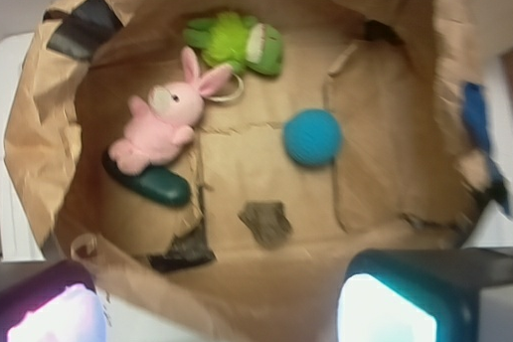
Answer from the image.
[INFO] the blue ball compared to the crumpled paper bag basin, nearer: crumpled paper bag basin
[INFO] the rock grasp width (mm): 31
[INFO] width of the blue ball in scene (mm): 40
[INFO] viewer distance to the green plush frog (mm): 239
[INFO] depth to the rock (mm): 230
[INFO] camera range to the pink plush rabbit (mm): 226
